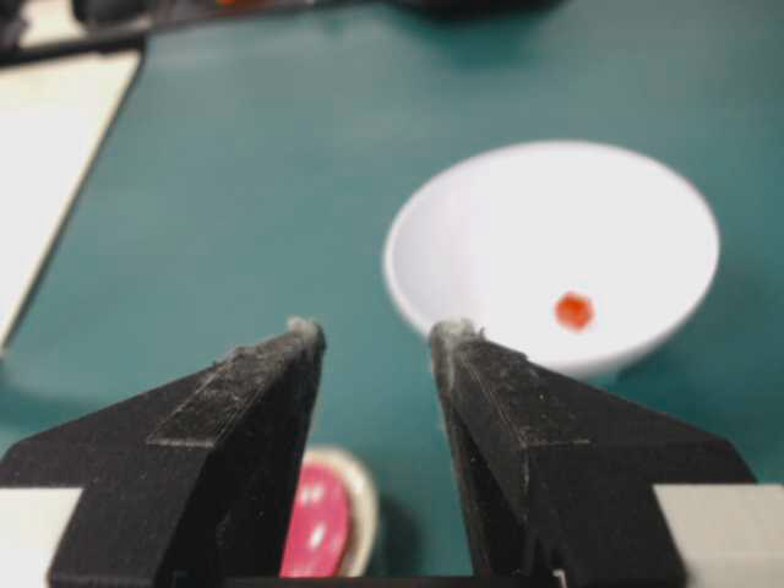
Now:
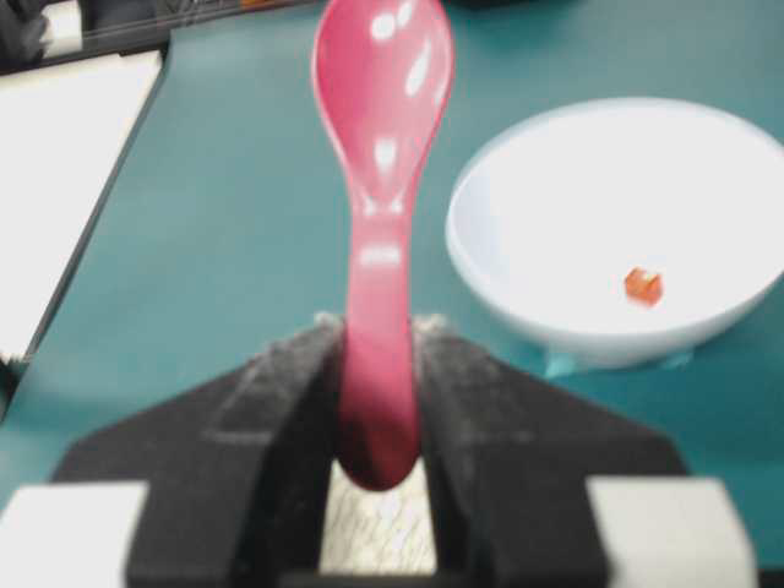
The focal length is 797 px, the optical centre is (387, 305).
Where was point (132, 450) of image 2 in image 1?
on the gripper
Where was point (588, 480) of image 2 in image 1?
on the gripper
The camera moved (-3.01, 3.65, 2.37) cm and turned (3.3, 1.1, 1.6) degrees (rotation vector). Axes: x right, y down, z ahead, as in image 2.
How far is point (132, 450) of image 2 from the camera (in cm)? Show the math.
Match in image 1: it moves with the camera, so can't triangulate
Depth ~ 8.8 cm
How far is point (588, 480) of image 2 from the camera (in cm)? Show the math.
Match in image 1: it moves with the camera, so can't triangulate
Depth ~ 8.1 cm
